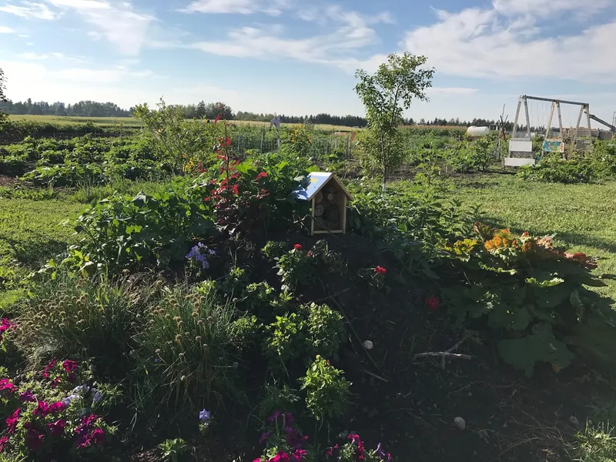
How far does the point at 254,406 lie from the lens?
8.43 feet

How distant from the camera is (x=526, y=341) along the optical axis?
3082mm

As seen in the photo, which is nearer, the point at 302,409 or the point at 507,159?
the point at 302,409

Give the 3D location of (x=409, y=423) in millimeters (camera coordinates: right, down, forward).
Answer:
(599, 1140, 2613)

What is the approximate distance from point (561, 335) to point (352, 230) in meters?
1.87

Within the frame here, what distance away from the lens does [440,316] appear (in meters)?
3.42

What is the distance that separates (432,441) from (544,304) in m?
1.41

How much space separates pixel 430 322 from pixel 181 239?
6.73 ft

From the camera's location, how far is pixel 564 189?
42.8 feet

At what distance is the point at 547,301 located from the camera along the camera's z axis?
325 cm

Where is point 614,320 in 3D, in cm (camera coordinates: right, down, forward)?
(224, 66, 323)

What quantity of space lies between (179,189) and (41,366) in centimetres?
171

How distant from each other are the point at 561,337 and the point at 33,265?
5133mm

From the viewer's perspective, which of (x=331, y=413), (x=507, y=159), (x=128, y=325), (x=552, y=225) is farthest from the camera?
(x=507, y=159)

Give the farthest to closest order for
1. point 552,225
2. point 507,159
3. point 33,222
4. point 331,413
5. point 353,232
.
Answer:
point 507,159
point 552,225
point 33,222
point 353,232
point 331,413

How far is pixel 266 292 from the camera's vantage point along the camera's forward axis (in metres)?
3.12

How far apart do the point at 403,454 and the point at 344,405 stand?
40 cm

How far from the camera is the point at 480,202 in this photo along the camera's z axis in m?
10.4

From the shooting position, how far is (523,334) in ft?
10.7

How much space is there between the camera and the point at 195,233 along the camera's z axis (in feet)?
11.8

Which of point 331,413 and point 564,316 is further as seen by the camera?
point 564,316

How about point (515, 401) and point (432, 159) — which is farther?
point (432, 159)

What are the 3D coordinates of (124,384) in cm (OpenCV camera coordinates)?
(-114, 95, 275)
